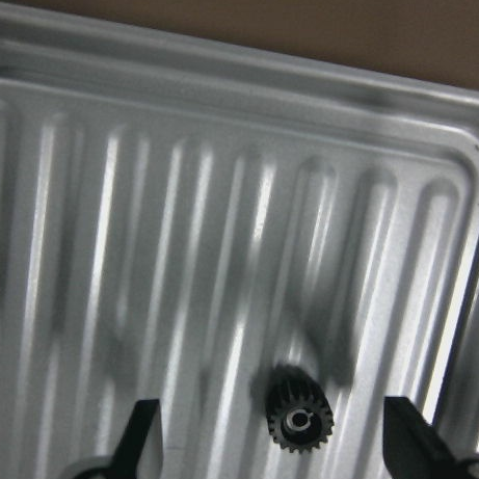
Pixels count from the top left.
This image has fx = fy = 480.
Suppose a toy car drives from the tray at [148, 213] straight to the photo's left side. Does it have to cross the middle of the photo?
=> No
If this photo were printed and then turned round through a half circle, which side would the tray at [148, 213] be on, left or right?
=> Right
